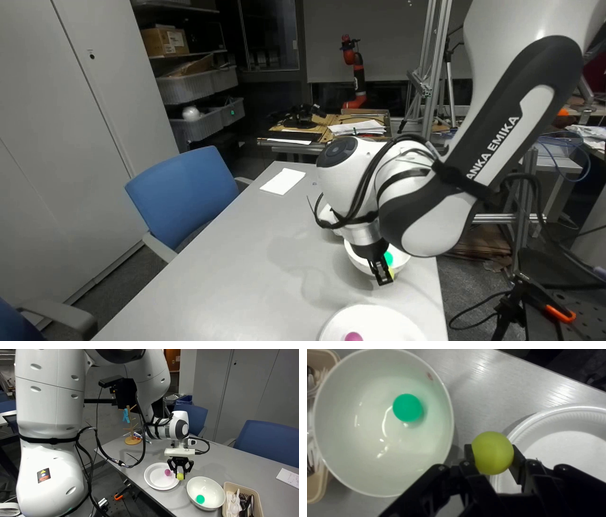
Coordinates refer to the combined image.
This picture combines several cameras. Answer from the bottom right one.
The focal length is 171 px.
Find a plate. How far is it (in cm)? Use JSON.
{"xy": [566, 452], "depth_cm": 25.1}
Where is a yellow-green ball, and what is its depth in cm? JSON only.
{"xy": [492, 452], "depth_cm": 14.8}
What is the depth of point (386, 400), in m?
0.266
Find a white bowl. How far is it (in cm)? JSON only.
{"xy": [360, 466], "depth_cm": 23.9}
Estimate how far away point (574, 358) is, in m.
0.928
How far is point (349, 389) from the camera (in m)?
0.239
